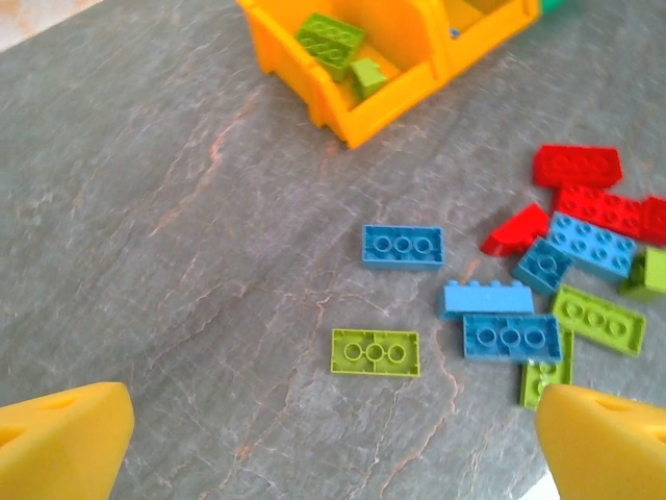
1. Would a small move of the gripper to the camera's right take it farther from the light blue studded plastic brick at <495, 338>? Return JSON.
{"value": "no"}
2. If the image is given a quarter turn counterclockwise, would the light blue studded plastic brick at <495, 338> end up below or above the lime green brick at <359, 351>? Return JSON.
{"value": "above"}
